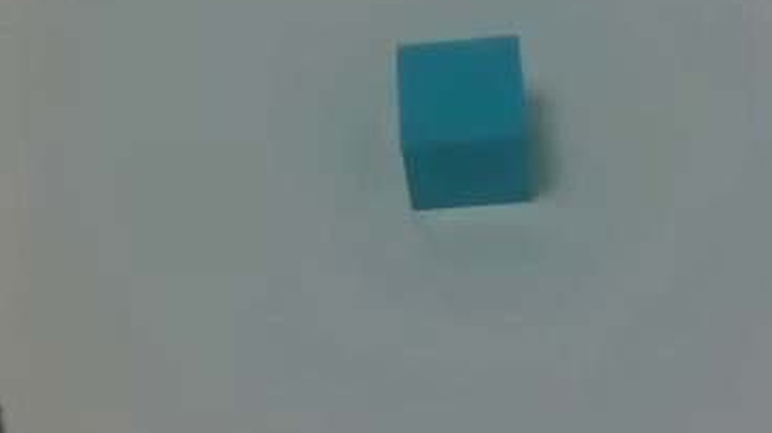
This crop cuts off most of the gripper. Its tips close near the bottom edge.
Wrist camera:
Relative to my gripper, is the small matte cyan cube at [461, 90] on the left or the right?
right

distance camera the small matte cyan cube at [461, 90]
approximately 415 mm

